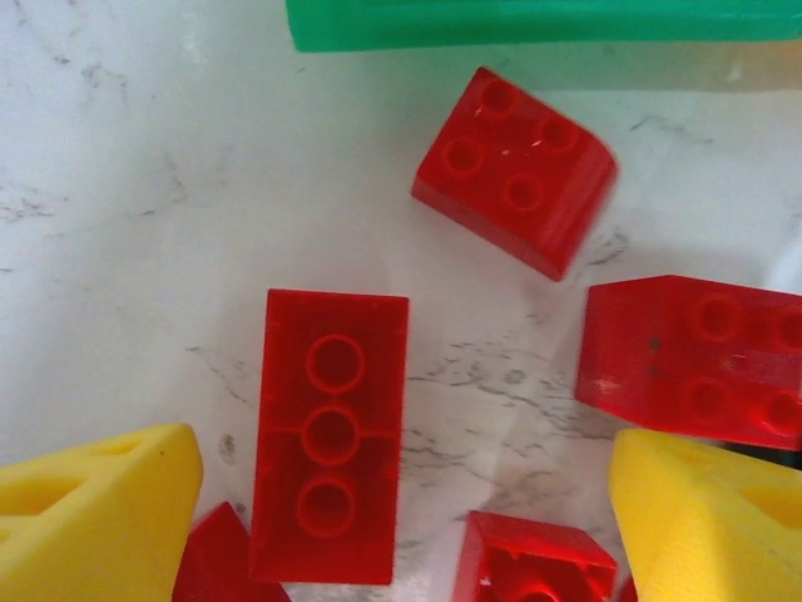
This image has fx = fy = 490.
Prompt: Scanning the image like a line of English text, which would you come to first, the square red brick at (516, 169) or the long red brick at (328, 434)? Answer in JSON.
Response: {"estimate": "the long red brick"}

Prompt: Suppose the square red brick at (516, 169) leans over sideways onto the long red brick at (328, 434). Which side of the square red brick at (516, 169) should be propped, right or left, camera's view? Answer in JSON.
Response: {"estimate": "left"}

